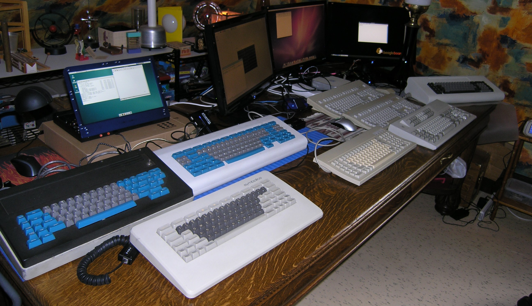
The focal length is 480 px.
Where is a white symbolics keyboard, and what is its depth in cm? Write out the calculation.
Position in the image: (232, 215)
Edges: (149, 260), (308, 199)
Span in pixels = √((308 − 149)² + (260 − 199)²) = 170 px
Actual span ≈ 45.9 cm
Depth = focal length × actual span / span in pixels = 480 × 45.9 / 170 = 129.6 cm
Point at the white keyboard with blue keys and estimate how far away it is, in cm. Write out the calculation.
Position in the image: (231, 152)
Edges: (171, 168), (300, 134)
Span in pixels = √((300 − 171)² + (168 − 134)²) = 133 px
Actual span ≈ 45.2 cm
Depth = focal length × actual span / span in pixels = 480 × 45.2 / 133 = 163.1 cm
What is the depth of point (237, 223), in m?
1.301
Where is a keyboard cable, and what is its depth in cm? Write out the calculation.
Position in the image: (98, 252)
Edges: (78, 279), (130, 242)
Span in pixels = √((130 − 78)² + (279 − 242)²) = 64 px
Actual span ≈ 16.3 cm
Depth = focal length × actual span / span in pixels = 480 × 16.3 / 64 = 122.2 cm
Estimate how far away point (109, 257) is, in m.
1.259
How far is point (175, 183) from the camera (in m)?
1.414
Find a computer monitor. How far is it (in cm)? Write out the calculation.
Position in the image: (115, 95)
Edges: (70, 99), (161, 92)
Span in pixels = √((161 − 70)² + (99 − 92)²) = 91 px
Actual span ≈ 32.6 cm
Depth = focal length × actual span / span in pixels = 480 × 32.6 / 91 = 172.0 cm
